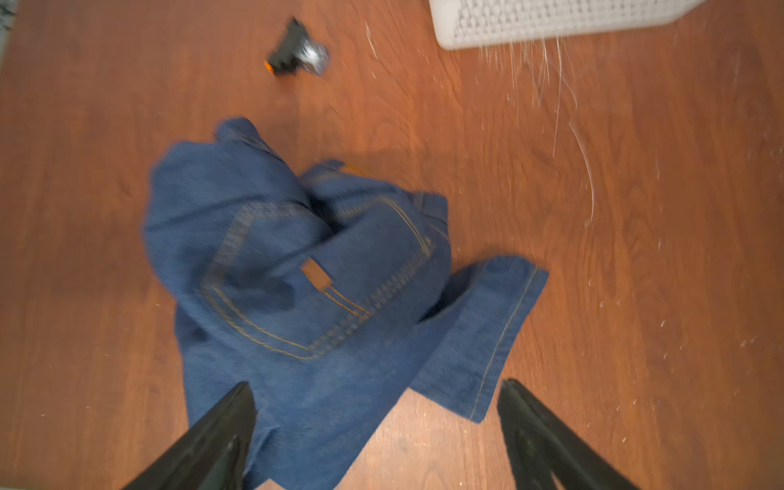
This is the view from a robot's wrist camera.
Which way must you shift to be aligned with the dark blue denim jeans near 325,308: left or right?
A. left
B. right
A. left
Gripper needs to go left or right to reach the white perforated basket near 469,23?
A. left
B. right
B. right
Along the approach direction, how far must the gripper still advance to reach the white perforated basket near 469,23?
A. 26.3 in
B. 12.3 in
B. 12.3 in
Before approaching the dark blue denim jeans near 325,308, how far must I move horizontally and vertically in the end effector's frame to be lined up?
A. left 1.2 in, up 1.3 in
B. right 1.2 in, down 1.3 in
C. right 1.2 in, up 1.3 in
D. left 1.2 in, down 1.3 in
D. left 1.2 in, down 1.3 in
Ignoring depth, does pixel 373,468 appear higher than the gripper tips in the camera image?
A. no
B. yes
A. no
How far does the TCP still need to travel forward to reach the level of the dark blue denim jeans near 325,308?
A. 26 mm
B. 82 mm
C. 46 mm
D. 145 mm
B. 82 mm
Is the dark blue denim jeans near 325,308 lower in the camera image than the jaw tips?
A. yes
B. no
B. no
